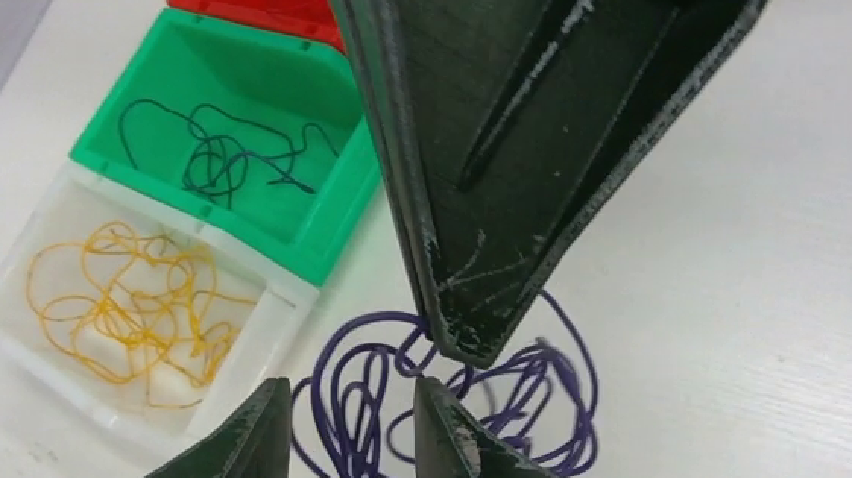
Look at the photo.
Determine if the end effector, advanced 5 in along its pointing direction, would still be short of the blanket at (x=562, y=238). No blanket in view, so I can't say.
